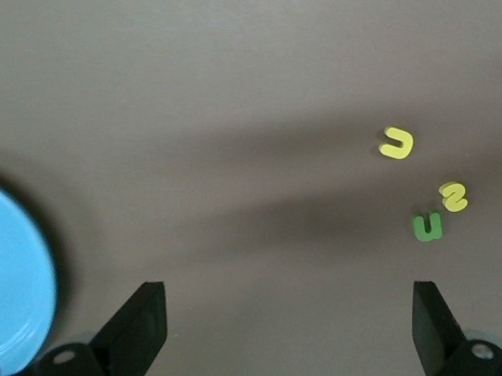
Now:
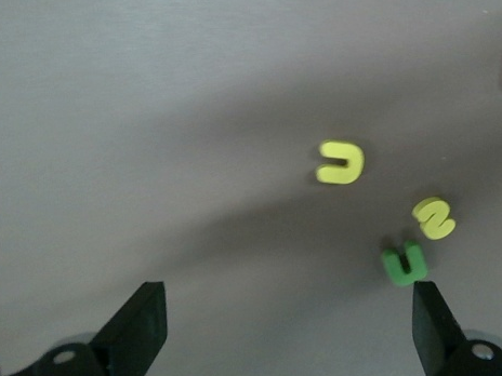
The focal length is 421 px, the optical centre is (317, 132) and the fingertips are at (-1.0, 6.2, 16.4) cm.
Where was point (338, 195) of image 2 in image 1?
[390, 166]
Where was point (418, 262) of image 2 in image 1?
[436, 225]
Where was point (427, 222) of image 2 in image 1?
[448, 197]
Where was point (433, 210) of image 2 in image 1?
[454, 189]
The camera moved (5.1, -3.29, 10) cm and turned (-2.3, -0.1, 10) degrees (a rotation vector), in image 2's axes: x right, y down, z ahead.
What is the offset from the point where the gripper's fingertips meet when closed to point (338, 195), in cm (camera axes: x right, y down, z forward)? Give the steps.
In image 1: (390, 166)
Lens distortion: small
Corrected for the turn = (390, 166) rotated by (2.3, 0.1, -10) degrees = (394, 136)
Parallax in y = 136 - 195 = -59 px
Pixels from centre = 136 - 132 = 4 px
Depth = (focal length * move down - pixels from centre * move ahead) / parallax = (421 * (-3.29) - 4 * 10) / (-59) = (-1385.09 - 40) / (-59) = -1425.09 / (-59) = 24.2 cm
Right of the camera = (x - centre x) * depth / focal length = (338 - 317) * 24.2 / 421 = 1.2 cm
Down from the camera = (y - centre y) * depth / focal length = (195 - 132) * 24.2 / 421 = 3.6 cm
Offset = (right, down, depth) - fingertips = (1.2, 3.6, 24.2) - (-1.0, 6.2, 16.4) = (2.2, -2.6, 7.8) cm
Would closing now pinch that exact spot? no
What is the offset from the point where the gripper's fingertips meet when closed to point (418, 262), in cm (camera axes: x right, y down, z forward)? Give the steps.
In image 1: (436, 225)
Lens distortion: small
Corrected for the turn = (436, 225) rotated by (2.3, 0.1, -10) degrees = (449, 186)
Parallax in y = 186 - 262 = -76 px
Pixels from centre = 186 - 132 = 54 px
Depth = (focal length * move down - pixels from centre * move ahead) / parallax = (421 * (-3.29) - 54 * 10) / (-76) = (-1385.09 - 540) / (-76) = -1925.09 / (-76) = 25.3 cm
Right of the camera = (x - centre x) * depth / focal length = (418 - 317) * 25.3 / 421 = 6.1 cm
Down from the camera = (y - centre y) * depth / focal length = (262 - 132) * 25.3 / 421 = 7.8 cm
Offset = (right, down, depth) - fingertips = (6.1, 7.8, 25.3) - (-1.0, 6.2, 16.4) = (7.1, 1.6, 8.9) cm
Would closing now pinch that exact spot? no
